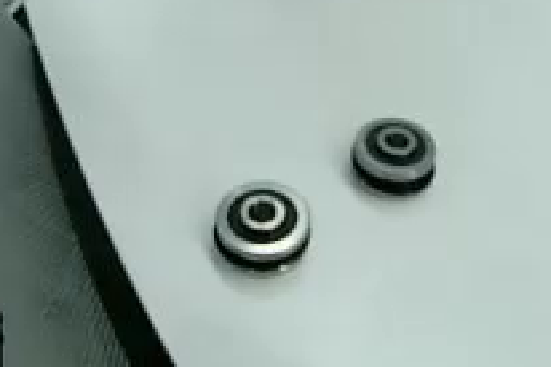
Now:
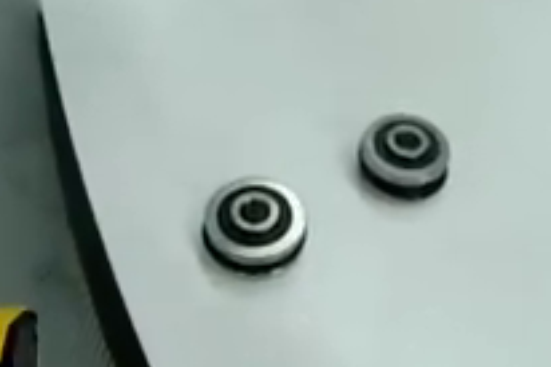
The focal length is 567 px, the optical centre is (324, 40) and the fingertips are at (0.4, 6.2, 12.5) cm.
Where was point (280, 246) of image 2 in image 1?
[286, 243]
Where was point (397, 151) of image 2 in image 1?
[387, 151]
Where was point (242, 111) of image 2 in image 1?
[235, 122]
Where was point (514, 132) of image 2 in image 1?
[494, 131]
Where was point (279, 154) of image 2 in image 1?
[275, 156]
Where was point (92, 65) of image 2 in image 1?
[88, 90]
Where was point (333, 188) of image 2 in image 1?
[329, 188]
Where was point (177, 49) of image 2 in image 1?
[168, 71]
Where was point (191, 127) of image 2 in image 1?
[189, 140]
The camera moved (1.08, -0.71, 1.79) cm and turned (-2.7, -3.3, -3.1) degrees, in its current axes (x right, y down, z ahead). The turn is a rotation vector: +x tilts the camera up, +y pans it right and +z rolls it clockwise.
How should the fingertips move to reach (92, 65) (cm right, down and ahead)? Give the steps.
In image 1: (88, 90)
Lens distortion: large, but it mostly cancels out here
Corrected for the turn = (88, 90) rotated by (2.7, 3.3, 3.1) degrees = (124, 51)
Shift in x = 124 − 92 = 32 px
Pixels from centre = 124 − 324 = -200 px
Depth = (focal length × move right − pixels from centre × move ahead) / shift = (567 × 1.08 − (-200) × 1.79) / 32 = (612.36 − (-358)) / 32 = 970.36 / 32 = 30.3 cm
Right of the camera ≈ -13.2 cm
Down from the camera ≈ 1.4 cm
Offset = (right, down, depth) − fingertips = (-13.2, 1.4, 30.3) − (0.4, 6.2, 12.5) = (-13.6, -4.8, 17.8) cm
Is that point where the fingertips would close? no
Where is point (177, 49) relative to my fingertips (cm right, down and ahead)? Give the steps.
In image 1: (168, 71)
Lens distortion: small
Corrected for the turn = (168, 71) rotated by (2.7, 3.3, 3.1) degrees = (202, 37)
Shift in x = 202 − 177 = 25 px
Pixels from centre = 202 − 324 = -122 px
Depth = (focal length × move right − pixels from centre × move ahead) / shift = (567 × 1.08 − (-122) × 1.79) / 25 = (612.36 − (-218.38)) / 25 = 830.74 / 25 = 33.2 cm
Right of the camera ≈ -8.8 cm
Down from the camera ≈ 0.6 cm
Offset = (right, down, depth) − fingertips = (-8.8, 0.6, 33.2) − (0.4, 6.2, 12.5) = (-9.2, -5.6, 20.7) cm
Is that point where the fingertips would close? no
